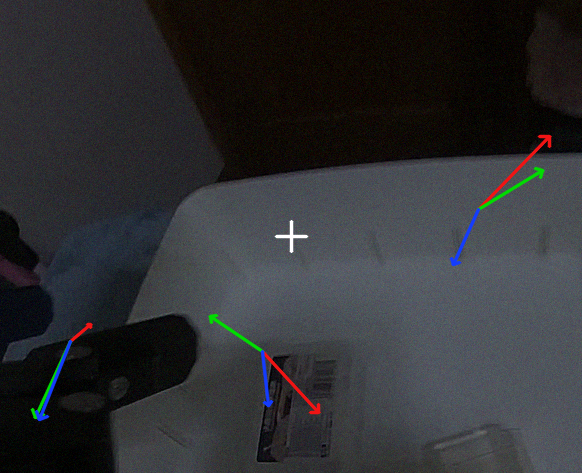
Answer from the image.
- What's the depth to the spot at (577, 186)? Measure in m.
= 0.282
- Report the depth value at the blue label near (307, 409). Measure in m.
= 0.276
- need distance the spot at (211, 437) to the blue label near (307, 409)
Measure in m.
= 0.086
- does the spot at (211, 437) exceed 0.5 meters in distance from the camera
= no
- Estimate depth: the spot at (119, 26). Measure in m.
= 1.189
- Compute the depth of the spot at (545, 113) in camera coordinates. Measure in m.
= 0.831
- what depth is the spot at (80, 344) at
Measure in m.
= 0.107
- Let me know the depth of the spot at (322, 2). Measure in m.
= 1.172
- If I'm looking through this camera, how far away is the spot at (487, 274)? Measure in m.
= 0.338
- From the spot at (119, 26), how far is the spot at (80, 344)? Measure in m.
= 1.280
